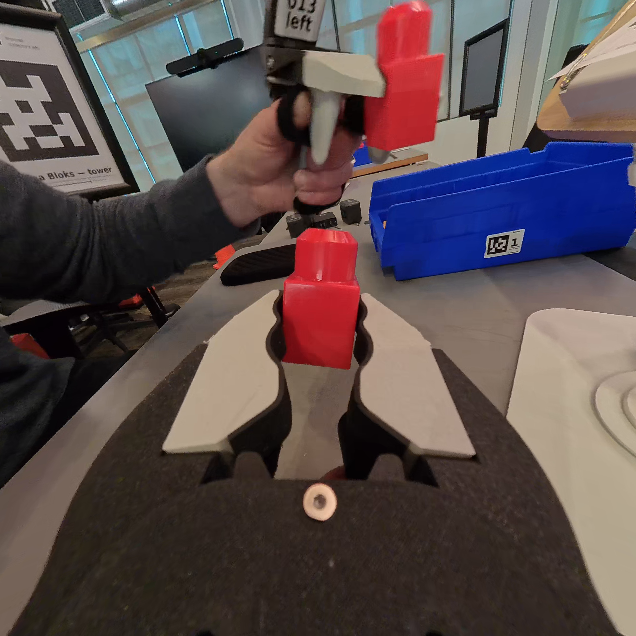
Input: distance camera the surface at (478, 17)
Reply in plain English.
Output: The distance between the lens and the surface at (478, 17) is 136.0 inches.
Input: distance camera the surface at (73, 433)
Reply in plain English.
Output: The distance between the lens and the surface at (73, 433) is 10.1 inches.
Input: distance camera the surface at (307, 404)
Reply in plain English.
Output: The distance between the lens and the surface at (307, 404) is 8.9 inches.
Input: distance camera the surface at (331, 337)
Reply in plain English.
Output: The distance between the lens and the surface at (331, 337) is 4.5 inches.
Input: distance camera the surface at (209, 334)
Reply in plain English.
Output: The distance between the lens and the surface at (209, 334) is 14.1 inches.
